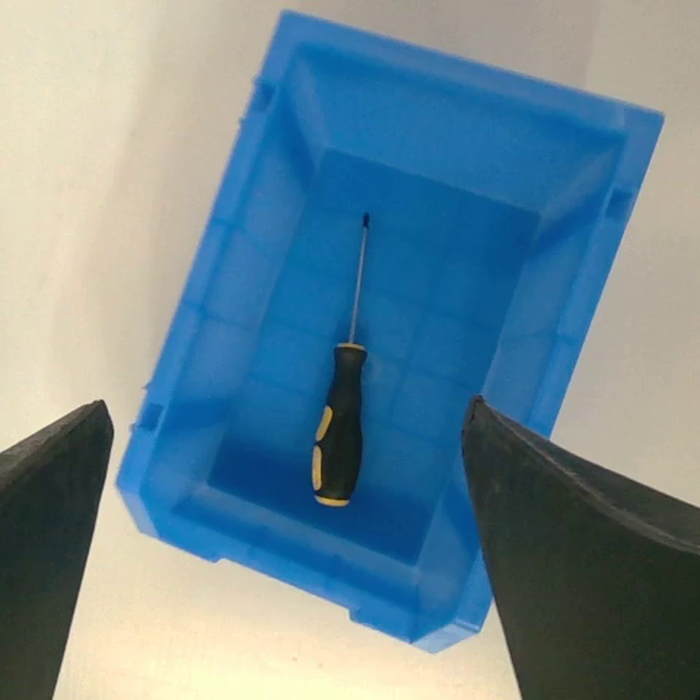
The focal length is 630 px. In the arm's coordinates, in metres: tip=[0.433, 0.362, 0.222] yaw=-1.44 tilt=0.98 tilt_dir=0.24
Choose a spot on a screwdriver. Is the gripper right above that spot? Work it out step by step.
Screwdriver: pixel (339, 433)
Where the gripper would land: (344, 404)
Offset right in the image ≈ -0.003 m
Offset up in the image ≈ -0.015 m
Image right, in the arm's axes = (cos(yaw), sin(yaw)) = (cos(-1.44), sin(-1.44)) = (0.130, -0.991)
Image up, in the arm's axes = (-sin(yaw), cos(yaw)) = (0.991, 0.130)
Move = offset right × image right + offset up × image up = -0.003 × (0.130, -0.991) + (-0.015) × (0.991, 0.130) = (-0.015, 0.001) m
Goal = tip + move = (0.433, 0.362) + (-0.015, 0.001) = (0.418, 0.363) m
Distance to move = √((-0.015)² + 0.001²) = 0.015 m
Lined up (within 0.02 m)? 0.015 < 0.02, so yes
